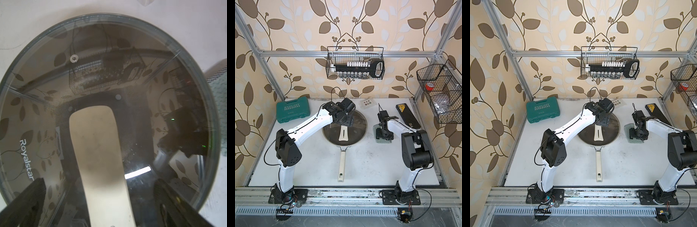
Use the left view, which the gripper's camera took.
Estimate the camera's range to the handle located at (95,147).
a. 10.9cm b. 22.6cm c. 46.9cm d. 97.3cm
a
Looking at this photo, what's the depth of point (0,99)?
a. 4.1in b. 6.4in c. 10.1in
b
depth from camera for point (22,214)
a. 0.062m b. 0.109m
a
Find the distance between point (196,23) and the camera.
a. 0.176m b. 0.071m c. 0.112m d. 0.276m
d
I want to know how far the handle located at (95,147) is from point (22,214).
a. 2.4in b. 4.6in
a
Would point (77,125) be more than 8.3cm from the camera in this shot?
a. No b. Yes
b
